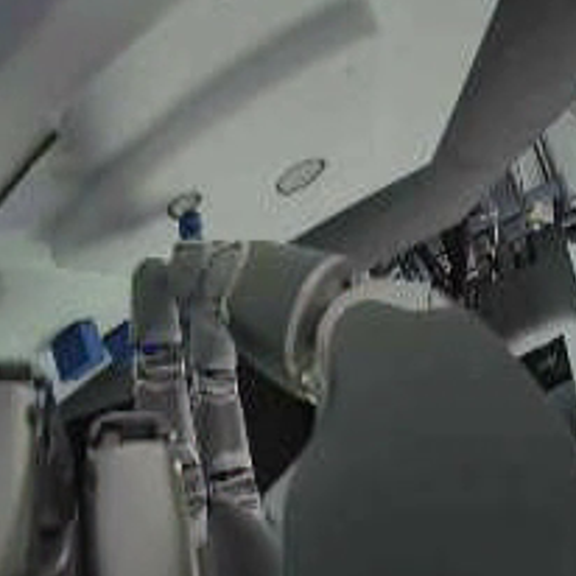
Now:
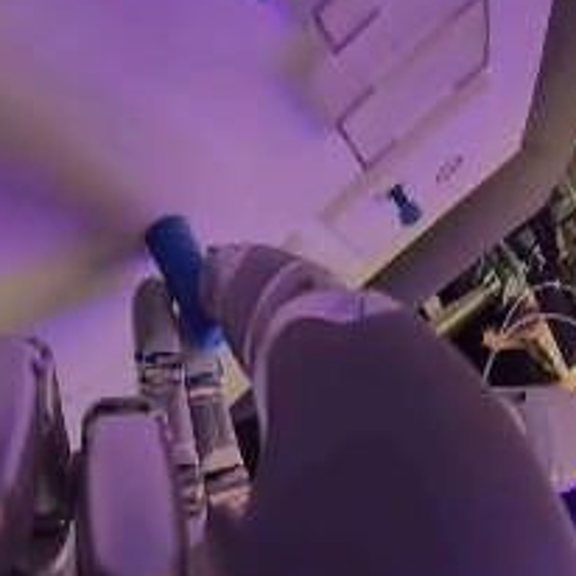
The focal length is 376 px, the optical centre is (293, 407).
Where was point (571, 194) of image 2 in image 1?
[490, 213]
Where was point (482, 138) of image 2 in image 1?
[371, 131]
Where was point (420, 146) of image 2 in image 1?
[217, 131]
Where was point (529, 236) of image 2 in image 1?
[439, 246]
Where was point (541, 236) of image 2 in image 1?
[450, 249]
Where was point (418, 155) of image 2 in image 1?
[216, 146]
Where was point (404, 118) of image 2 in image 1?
[60, 76]
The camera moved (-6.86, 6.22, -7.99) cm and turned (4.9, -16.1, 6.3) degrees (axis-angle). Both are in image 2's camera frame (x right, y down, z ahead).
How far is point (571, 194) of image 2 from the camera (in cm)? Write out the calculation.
Same point in image 1: (490, 213)
Lens distortion: too large to triangulate
Depth ≈ 107.1 cm
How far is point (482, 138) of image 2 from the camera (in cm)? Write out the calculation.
Same point in image 1: (371, 131)
Lens distortion: too large to triangulate
Depth ≈ 21.9 cm
